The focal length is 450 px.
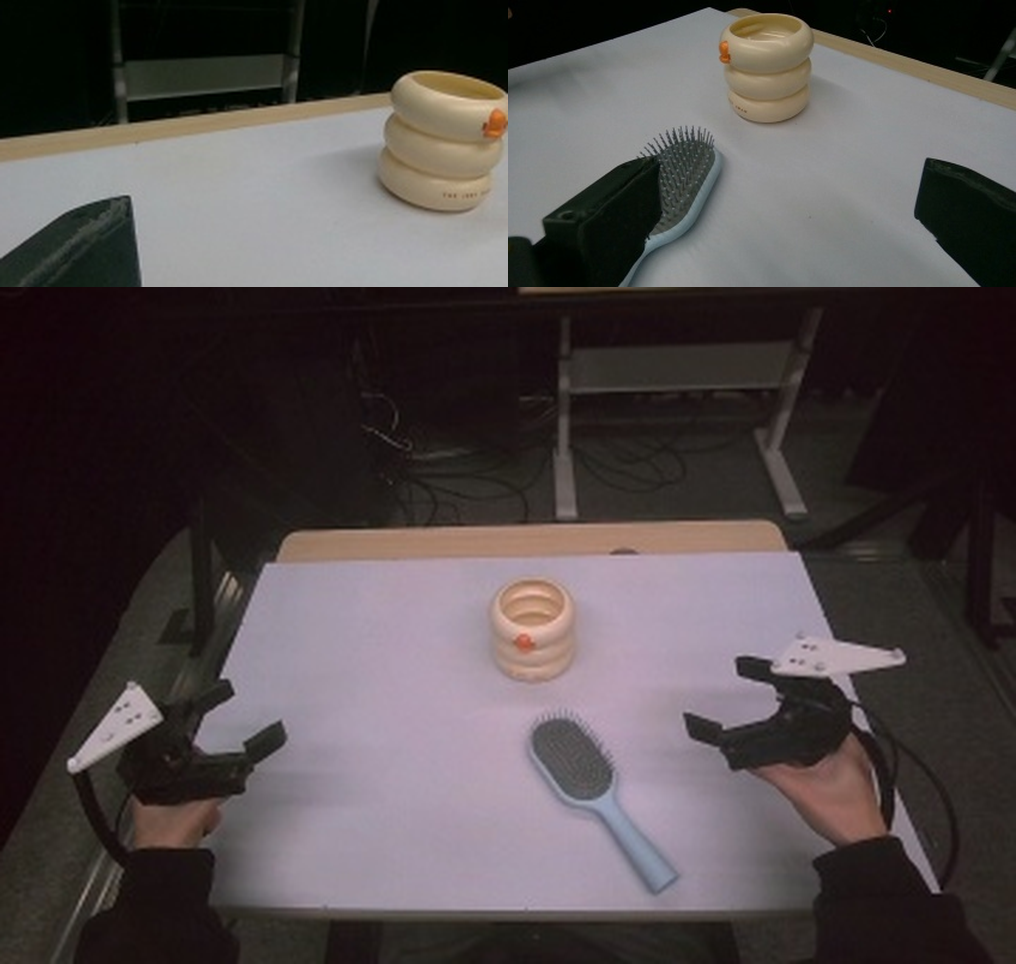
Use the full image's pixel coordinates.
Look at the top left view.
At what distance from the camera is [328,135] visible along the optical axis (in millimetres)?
501

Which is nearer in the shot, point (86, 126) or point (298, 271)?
point (298, 271)

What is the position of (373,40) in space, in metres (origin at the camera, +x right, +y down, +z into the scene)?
(0.480, -0.411, 1.795)

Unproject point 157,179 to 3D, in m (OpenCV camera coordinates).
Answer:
(-0.079, 0.031, 0.391)

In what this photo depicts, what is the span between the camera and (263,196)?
0.375 meters

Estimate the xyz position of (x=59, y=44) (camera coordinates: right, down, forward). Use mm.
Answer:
(-546, -278, 1406)

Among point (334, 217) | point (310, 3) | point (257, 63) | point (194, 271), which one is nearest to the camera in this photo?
point (194, 271)

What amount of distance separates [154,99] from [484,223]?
160.4 centimetres

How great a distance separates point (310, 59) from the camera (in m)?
2.427

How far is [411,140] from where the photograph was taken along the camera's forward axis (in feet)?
1.160

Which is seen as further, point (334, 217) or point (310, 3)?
point (310, 3)

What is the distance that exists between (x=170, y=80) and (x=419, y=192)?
155.8 centimetres

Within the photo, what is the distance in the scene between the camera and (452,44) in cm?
156.7

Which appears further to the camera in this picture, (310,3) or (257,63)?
(310,3)

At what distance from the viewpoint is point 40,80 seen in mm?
1437

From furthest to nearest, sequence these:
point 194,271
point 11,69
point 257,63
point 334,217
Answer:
point 257,63, point 11,69, point 334,217, point 194,271

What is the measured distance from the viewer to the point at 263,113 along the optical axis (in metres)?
0.609

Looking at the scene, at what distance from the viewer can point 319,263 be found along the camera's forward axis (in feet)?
0.981

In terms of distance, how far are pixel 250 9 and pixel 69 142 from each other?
4.899 ft

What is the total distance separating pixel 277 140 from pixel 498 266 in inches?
10.01

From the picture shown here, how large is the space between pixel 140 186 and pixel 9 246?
4.13 inches

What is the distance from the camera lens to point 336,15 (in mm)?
2359

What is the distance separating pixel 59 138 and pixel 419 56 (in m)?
1.469
